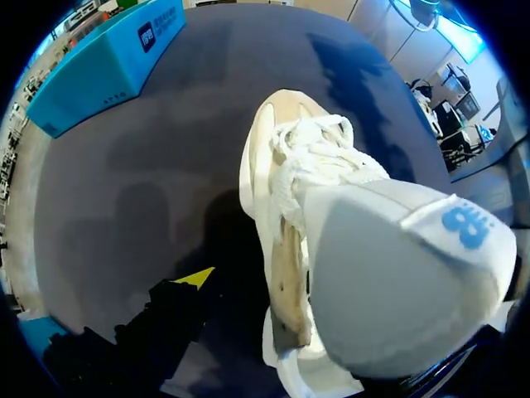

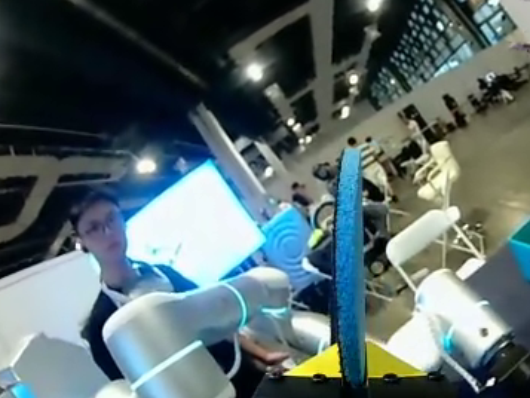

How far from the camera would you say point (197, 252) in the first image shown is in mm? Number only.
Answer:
156
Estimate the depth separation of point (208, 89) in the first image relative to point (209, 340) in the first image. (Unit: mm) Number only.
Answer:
63
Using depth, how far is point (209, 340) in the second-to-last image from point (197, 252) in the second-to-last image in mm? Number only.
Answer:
98
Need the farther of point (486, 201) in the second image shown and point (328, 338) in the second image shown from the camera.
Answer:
point (486, 201) in the second image shown
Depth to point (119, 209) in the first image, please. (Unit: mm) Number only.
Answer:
153
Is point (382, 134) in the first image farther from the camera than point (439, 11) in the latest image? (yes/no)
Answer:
no
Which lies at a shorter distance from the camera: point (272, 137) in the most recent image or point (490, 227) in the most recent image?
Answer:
point (490, 227) in the most recent image
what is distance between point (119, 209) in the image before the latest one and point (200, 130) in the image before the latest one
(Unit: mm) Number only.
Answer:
135
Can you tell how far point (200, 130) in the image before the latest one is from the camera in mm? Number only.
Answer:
183
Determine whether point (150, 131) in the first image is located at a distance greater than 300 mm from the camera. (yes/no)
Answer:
no
